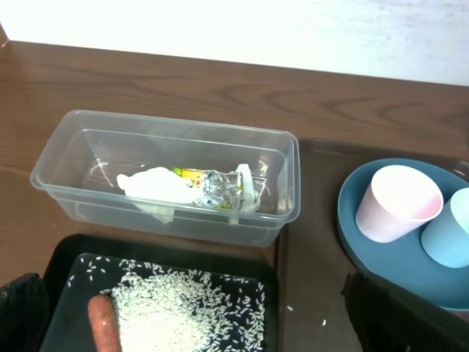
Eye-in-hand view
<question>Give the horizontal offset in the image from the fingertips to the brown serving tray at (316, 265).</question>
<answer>right: 156 mm</answer>
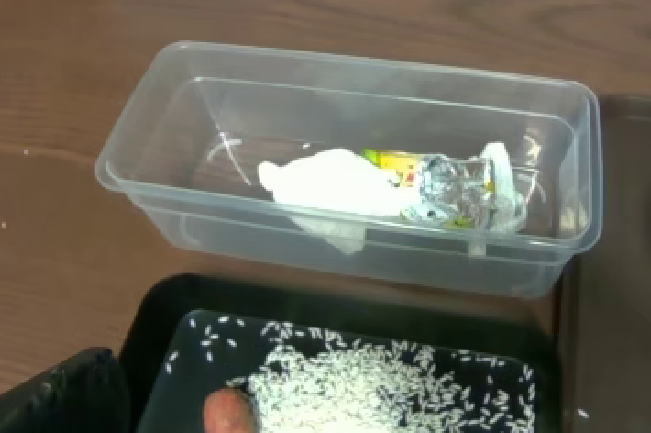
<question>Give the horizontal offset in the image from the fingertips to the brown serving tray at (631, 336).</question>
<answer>right: 155 mm</answer>
